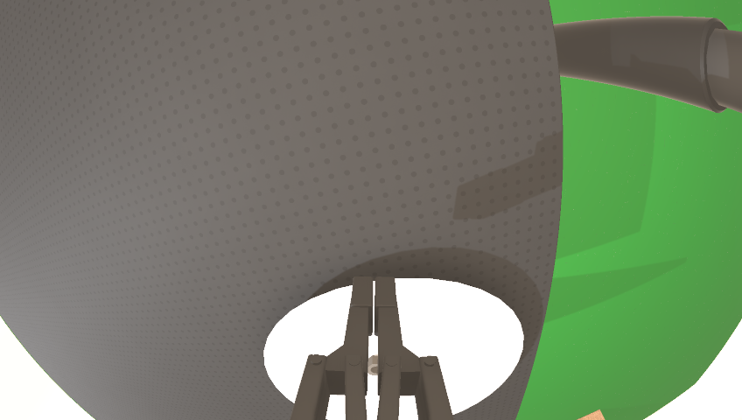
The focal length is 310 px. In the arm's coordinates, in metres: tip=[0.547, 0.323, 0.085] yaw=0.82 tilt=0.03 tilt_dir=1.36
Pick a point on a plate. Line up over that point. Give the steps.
Plate: pixel (429, 327)
Where the gripper would land: (372, 242)
Offset right in the image ≈ 0.049 m
Offset up in the image ≈ -0.085 m
Image right, in the arm's axes = (cos(yaw), sin(yaw)) = (cos(0.82), sin(0.82)) = (0.682, 0.731)
Image up, in the arm's axes = (-sin(yaw), cos(yaw)) = (-0.731, 0.682)
Move = offset right × image right + offset up × image up = 0.049 × (0.682, 0.731) + (-0.085) × (-0.731, 0.682) = (0.096, -0.022) m
Goal = tip + move = (0.547, 0.323) + (0.096, -0.022) = (0.643, 0.301) m
Length of the move = √(0.096² + (-0.022)²) = 0.098 m
Lined up already (within 0.02 m)? 0.098 ≥ 0.02, so no
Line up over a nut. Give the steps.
Nut: pixel (372, 363)
Where the gripper would land: (372, 242)
Offset right in the image ≈ 0.001 m
Offset up in the image ≈ -0.122 m
Image right, in the arm's axes = (cos(yaw), sin(yaw)) = (cos(0.82), sin(0.82)) = (0.682, 0.731)
Image up, in the arm's axes = (-sin(yaw), cos(yaw)) = (-0.731, 0.682)
Move = offset right × image right + offset up × image up = 0.001 × (0.682, 0.731) + (-0.122) × (-0.731, 0.682) = (0.090, -0.082) m
Goal = tip + move = (0.547, 0.323) + (0.090, -0.082) = (0.637, 0.241) m
Length of the move = √(0.090² + (-0.082)²) = 0.122 m
Lined up already (within 0.02 m)? 0.122 ≥ 0.02, so no
